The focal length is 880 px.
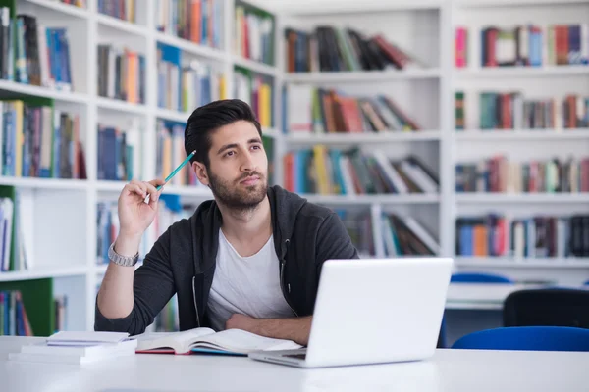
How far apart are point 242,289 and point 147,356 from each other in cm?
58

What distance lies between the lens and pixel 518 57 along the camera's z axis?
537cm

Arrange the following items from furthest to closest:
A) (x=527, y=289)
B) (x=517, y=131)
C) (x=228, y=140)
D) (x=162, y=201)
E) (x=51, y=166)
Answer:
1. (x=517, y=131)
2. (x=162, y=201)
3. (x=51, y=166)
4. (x=527, y=289)
5. (x=228, y=140)

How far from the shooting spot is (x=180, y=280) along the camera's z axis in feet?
7.53

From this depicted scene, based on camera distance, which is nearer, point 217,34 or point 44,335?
point 44,335

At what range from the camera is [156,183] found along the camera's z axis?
2.17 meters

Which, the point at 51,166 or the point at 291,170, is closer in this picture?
the point at 51,166

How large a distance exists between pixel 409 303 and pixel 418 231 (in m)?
3.85

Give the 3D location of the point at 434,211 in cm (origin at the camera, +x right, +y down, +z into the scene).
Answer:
(90, 10, 562)

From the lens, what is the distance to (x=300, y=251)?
2.25 metres

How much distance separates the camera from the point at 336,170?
18.3 ft

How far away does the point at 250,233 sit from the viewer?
93.0 inches

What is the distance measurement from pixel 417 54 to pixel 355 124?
645mm

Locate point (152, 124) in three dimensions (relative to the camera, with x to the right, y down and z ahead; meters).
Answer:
(-0.69, -0.35, 4.29)

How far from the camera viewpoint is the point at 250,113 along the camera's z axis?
92.7 inches

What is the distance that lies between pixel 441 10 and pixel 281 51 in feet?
3.44

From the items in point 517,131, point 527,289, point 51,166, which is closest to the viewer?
point 527,289

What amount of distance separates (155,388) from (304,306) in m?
0.92

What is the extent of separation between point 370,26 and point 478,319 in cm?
285

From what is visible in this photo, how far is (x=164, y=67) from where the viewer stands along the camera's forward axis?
4.43m

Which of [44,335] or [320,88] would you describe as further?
[320,88]

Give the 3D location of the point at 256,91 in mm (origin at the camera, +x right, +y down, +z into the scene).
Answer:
(-228, -630, 5285)

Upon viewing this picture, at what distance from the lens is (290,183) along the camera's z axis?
5660mm
